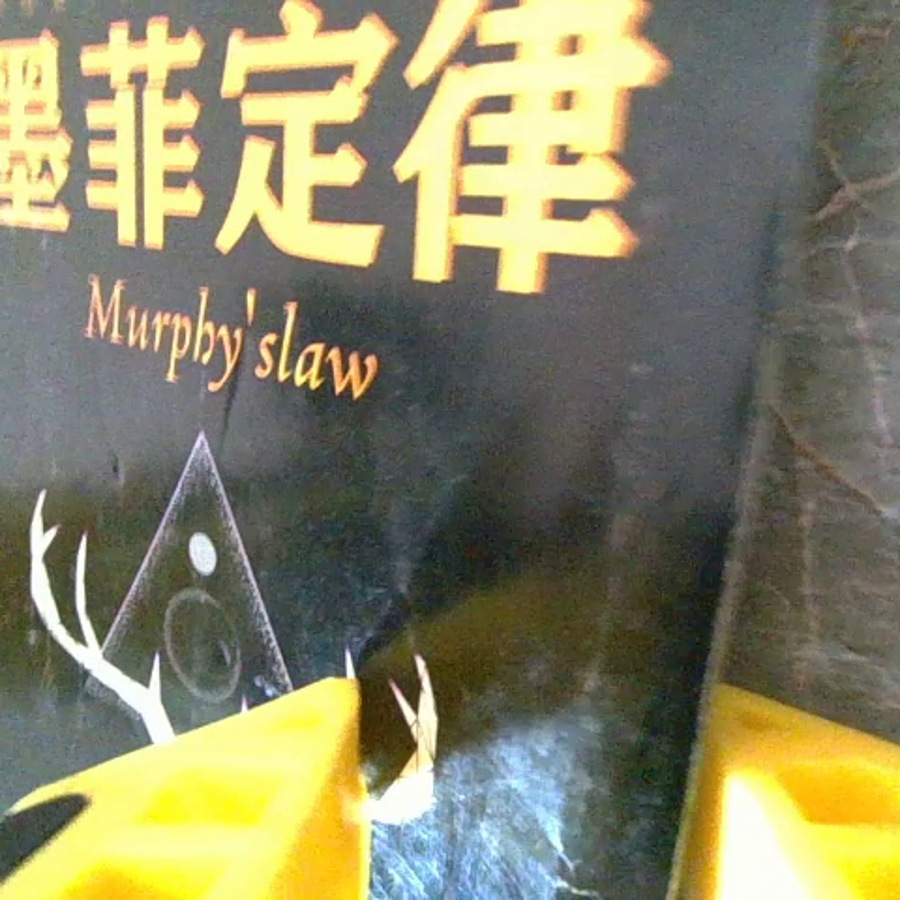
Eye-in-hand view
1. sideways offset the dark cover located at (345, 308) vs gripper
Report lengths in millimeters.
26 millimeters to the left
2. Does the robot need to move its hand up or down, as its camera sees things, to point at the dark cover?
up
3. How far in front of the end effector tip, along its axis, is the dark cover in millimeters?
about 31 millimeters
